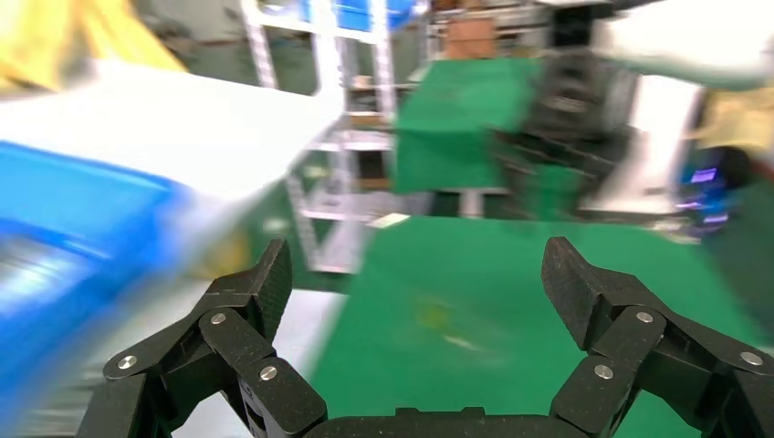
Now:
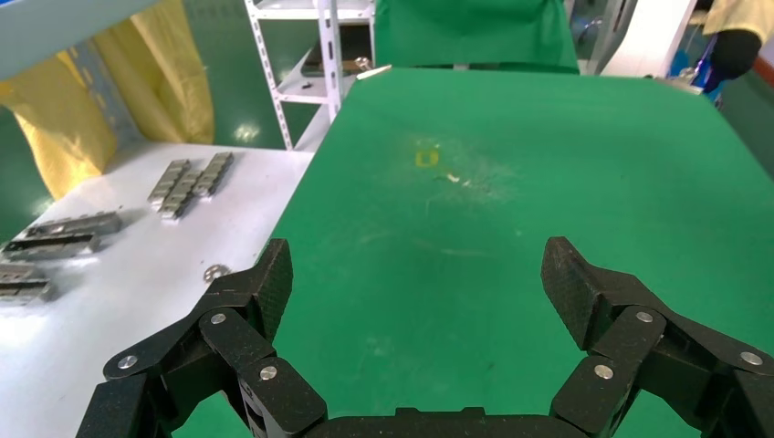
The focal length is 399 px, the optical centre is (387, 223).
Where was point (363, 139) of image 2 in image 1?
[380, 296]
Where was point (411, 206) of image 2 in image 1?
[421, 371]
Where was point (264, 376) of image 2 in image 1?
on the gripper
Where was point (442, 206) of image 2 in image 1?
[449, 372]
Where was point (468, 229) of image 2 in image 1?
[474, 398]
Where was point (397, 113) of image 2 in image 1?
[410, 269]
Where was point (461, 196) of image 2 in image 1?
[465, 362]
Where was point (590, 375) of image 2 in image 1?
on the gripper
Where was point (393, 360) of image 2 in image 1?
out of view
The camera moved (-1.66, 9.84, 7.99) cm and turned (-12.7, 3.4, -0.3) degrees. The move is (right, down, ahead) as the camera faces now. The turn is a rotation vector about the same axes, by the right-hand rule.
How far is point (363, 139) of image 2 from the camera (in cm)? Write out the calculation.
Match in image 1: (380, 296)
Lens distortion: small
Without the rotation = (380, 296) rotated by (12.7, -3.4, 0.3) degrees = (356, 207)
Parallax in y = 207 - 139 = 68 px
Pixels from centre = 207 - 223 = -16 px
Depth = (focal length * move down - pixels from centre * move ahead) / parallax = (399 * 9.84 - (-16) * 7.99) / 68 = (3926.16 - (-127.84)) / 68 = 4054 / 68 = 59.6 cm
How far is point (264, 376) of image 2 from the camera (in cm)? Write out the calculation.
Match in image 1: it moves with the camera, so can't triangulate
Estimated depth ~ 8.6 cm
